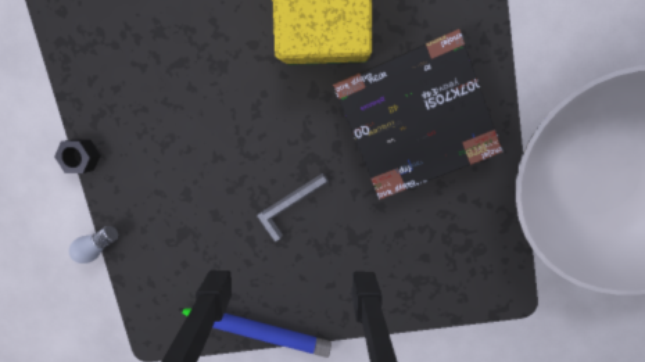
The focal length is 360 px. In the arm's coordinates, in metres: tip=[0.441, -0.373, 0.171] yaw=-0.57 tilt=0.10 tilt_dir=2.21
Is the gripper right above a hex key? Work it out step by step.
Hex key: pixel (287, 203)
Where the gripper would land: (314, 212)
Gap right in the picture ≈ -0.020 m
Gap up in the picture ≈ 0.009 m
Picture right, in the arm's axes = (cos(yaw), sin(yaw)) = (cos(-0.57), sin(-0.57)) = (0.842, -0.540)
Picture up, in the arm's axes = (-sin(yaw), cos(yaw)) = (0.540, 0.842)
Move = gap right * picture right + gap up * picture up = -0.020 * (0.842, -0.540) + 0.009 * (0.540, 0.842) = (-0.012, 0.018) m
Target = tip + move = (0.441, -0.373) + (-0.012, 0.018) = (0.429, -0.355) m
Distance to move = sqrt((-0.012)^2 + 0.018^2) = 0.022 m
Lined up (within 0.02 m)? 0.022 >= 0.02, so no
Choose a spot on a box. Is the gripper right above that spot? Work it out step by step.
Box: pixel (419, 115)
Where the gripper would land: (314, 212)
Gap right in the picture ≈ 0.074 m
Gap up in the picture ≈ 0.078 m
Picture right, in the arm's axes = (cos(yaw), sin(yaw)) = (cos(-0.57), sin(-0.57)) = (0.842, -0.540)
Picture up, in the arm's axes = (-sin(yaw), cos(yaw)) = (0.540, 0.842)
Move = gap right * picture right + gap up * picture up = 0.074 * (0.842, -0.540) + 0.078 * (0.540, 0.842) = (0.104, 0.026) m
Target = tip + move = (0.441, -0.373) + (0.104, 0.026) = (0.545, -0.347) m
Distance to move = sqrt(0.104^2 + 0.026^2) = 0.107 m
Lined up (within 0.02 m)? 0.107 >= 0.02, so no
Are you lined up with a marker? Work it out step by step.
Marker: pixel (272, 334)
Where the gripper would land: (314, 212)
Gap right in the picture ≈ -0.033 m
Gap up in the picture ≈ -0.103 m
Picture right, in the arm's axes = (cos(yaw), sin(yaw)) = (cos(-0.57), sin(-0.57)) = (0.842, -0.540)
Picture up, in the arm's axes = (-sin(yaw), cos(yaw)) = (0.540, 0.842)
Move = gap right * picture right + gap up * picture up = -0.033 * (0.842, -0.540) + (-0.103) * (0.540, 0.842) = (-0.083, -0.069) m
Target = tip + move = (0.441, -0.373) + (-0.083, -0.069) = (0.358, -0.442) m
Distance to move = sqrt((-0.083)^2 + (-0.069)^2) = 0.108 m
Lined up (within 0.02 m)? 0.108 >= 0.02, so no
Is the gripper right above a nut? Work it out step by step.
Nut: pixel (70, 158)
Where the gripper would land: (314, 212)
Gap right in the picture ≈ -0.198 m
Gap up in the picture ≈ 0.039 m
Picture right, in the arm's axes = (cos(yaw), sin(yaw)) = (cos(-0.57), sin(-0.57)) = (0.842, -0.540)
Picture up, in the arm's axes = (-sin(yaw), cos(yaw)) = (0.540, 0.842)
Move = gap right * picture right + gap up * picture up = -0.198 * (0.842, -0.540) + 0.039 * (0.540, 0.842) = (-0.146, 0.140) m
Target = tip + move = (0.441, -0.373) + (-0.146, 0.140) = (0.295, -0.233) m
Distance to move = sqrt((-0.146)^2 + 0.140^2) = 0.202 m
Lined up (within 0.02 m)? 0.202 >= 0.02, so no
